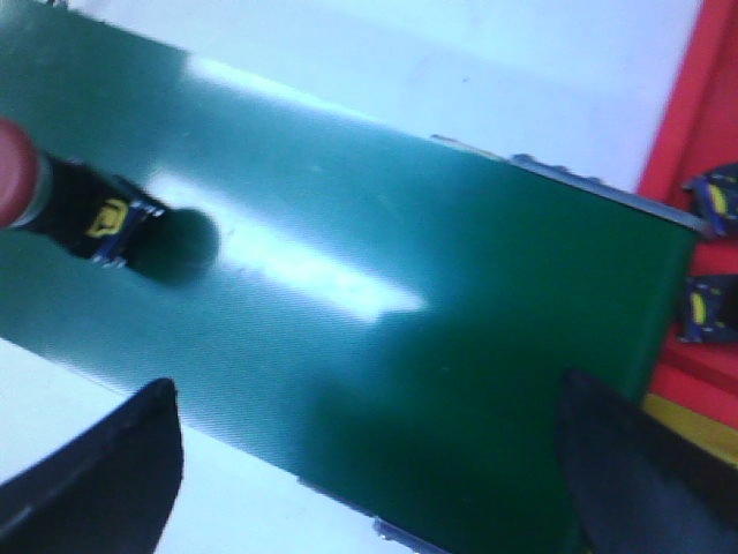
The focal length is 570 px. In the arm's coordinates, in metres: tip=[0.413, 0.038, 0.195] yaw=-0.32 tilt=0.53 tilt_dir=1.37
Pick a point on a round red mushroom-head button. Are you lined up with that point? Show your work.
Round red mushroom-head button: at (19, 158)
Going straight down, the gripper lands at: (399, 390)
Gap right in the picture ≈ -0.109 m
Gap up in the picture ≈ 0.075 m
Picture right, in the arm's axes = (cos(yaw), sin(yaw)) = (cos(-0.32), sin(-0.32)) = (0.949, -0.315)
Picture up, in the arm's axes = (-sin(yaw), cos(yaw)) = (0.315, 0.949)
Move = gap right · picture right + gap up · picture up = -0.109 · (0.949, -0.315) + 0.075 · (0.315, 0.949) = (-0.080, 0.106) m
Goal = tip + move = (0.413, 0.038) + (-0.080, 0.106) = (0.333, 0.144) m
Length of the move = √((-0.080)² + 0.106²) = 0.133 m
Lined up (within 0.02 m)? 0.133 ≥ 0.02, so no
